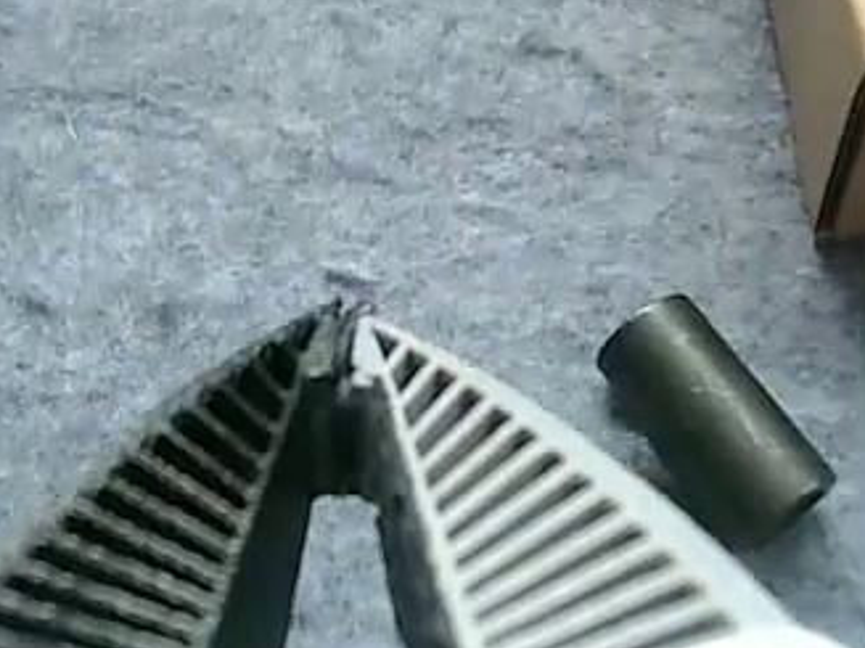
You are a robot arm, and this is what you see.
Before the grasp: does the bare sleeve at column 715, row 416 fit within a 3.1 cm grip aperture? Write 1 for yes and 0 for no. 1
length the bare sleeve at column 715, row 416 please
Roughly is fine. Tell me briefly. About 3 cm, I think.
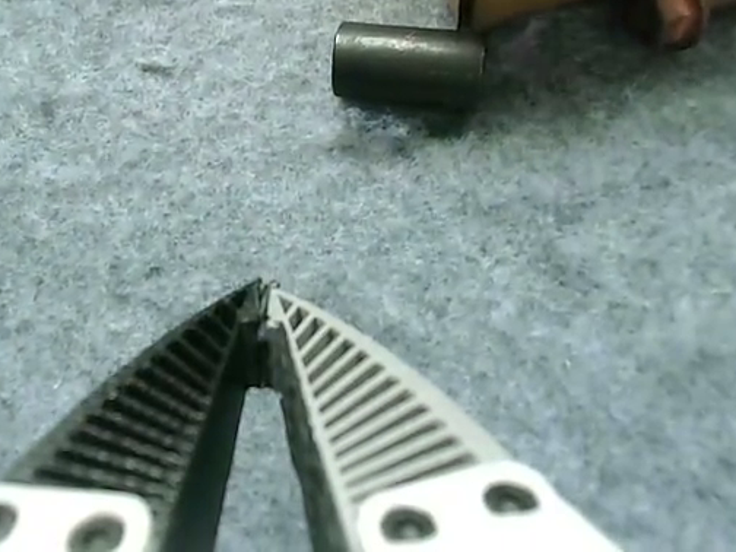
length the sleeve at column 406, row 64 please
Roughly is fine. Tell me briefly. About 3 cm, I think.
